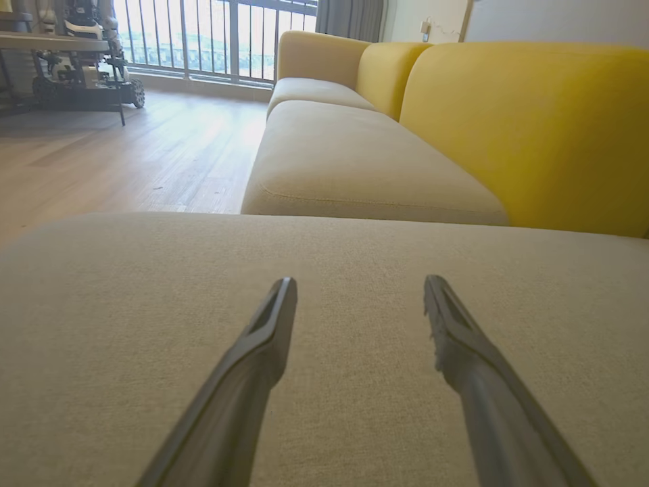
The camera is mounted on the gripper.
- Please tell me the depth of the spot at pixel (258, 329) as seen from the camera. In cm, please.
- 8.5 cm
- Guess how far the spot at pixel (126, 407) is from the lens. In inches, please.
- 8.3 in
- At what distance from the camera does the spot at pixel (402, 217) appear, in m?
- 0.657 m
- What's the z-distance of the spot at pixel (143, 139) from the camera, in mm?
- 1843 mm
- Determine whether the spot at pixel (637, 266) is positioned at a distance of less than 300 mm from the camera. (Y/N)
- N
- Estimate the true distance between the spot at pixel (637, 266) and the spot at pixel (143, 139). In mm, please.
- 2090 mm
